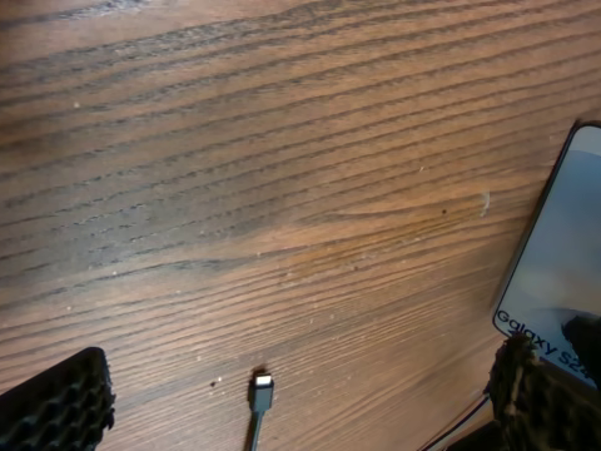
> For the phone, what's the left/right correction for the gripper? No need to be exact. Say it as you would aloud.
Right by nineteen centimetres.
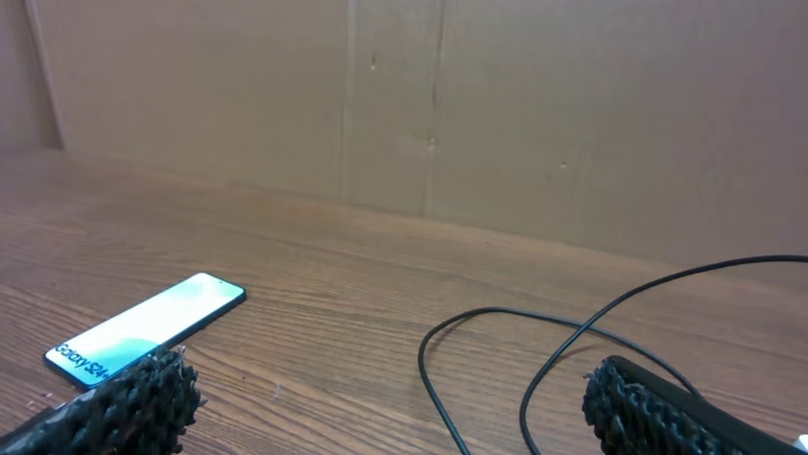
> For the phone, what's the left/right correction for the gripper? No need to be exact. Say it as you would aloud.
Left by twenty-three centimetres.
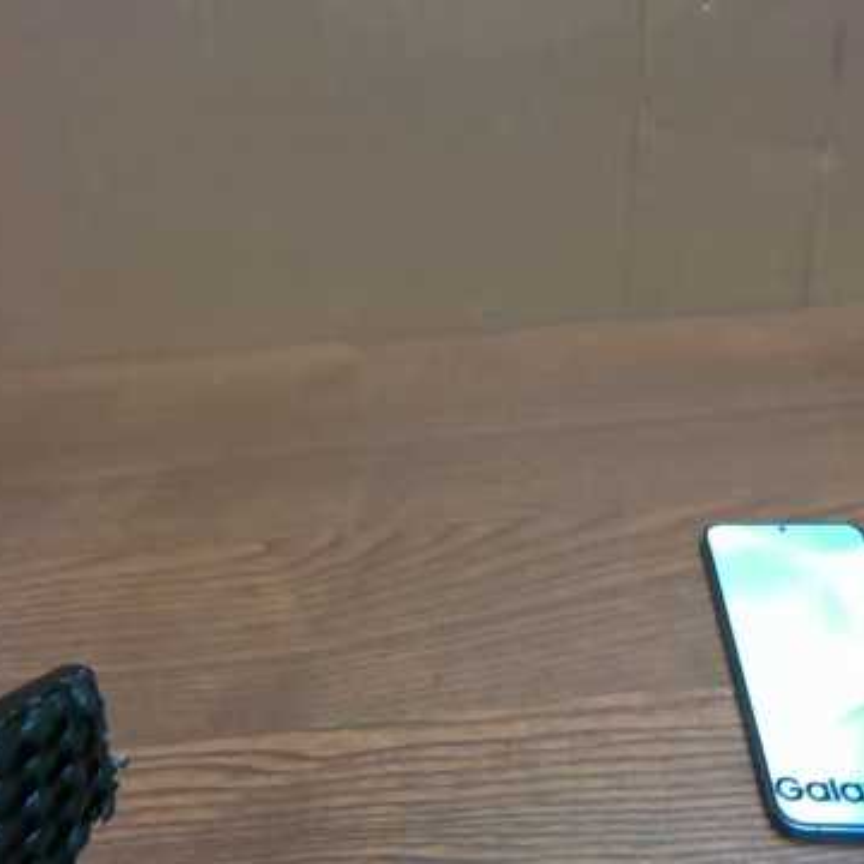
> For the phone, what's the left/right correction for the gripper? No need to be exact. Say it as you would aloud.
Right by fourteen centimetres.
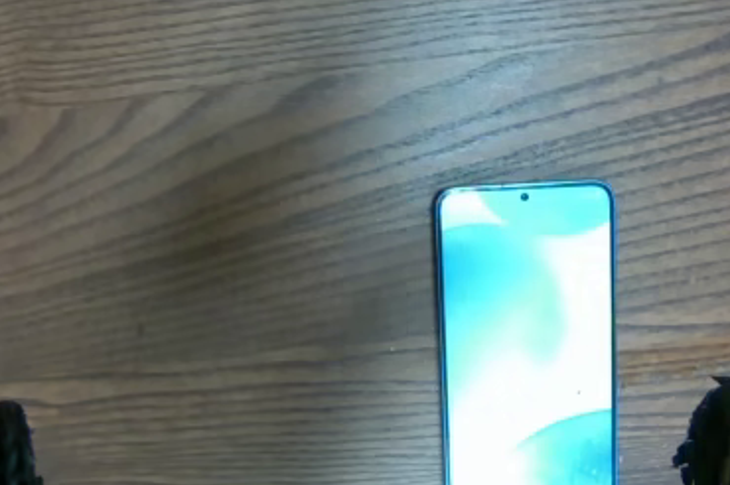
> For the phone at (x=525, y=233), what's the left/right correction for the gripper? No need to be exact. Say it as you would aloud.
Right by eight centimetres.
